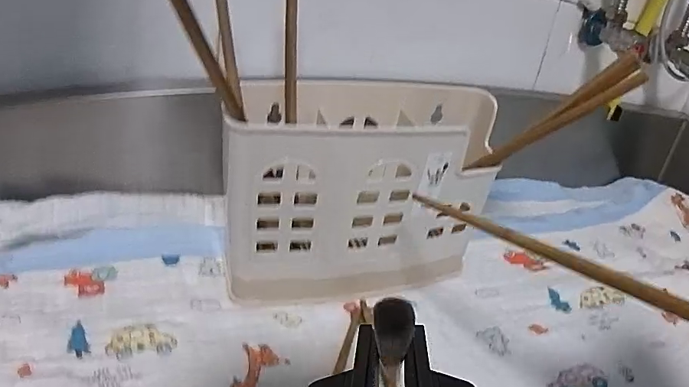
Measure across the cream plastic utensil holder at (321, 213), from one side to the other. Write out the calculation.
True size ≈ 15.6 cm
Edges: (359, 82), (362, 295)
Size in the image = sqrt((362 - 359)^2 + (295 - 82)^2) = 213 px
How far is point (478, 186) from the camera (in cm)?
33.9
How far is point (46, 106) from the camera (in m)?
0.284
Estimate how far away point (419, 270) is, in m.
0.366
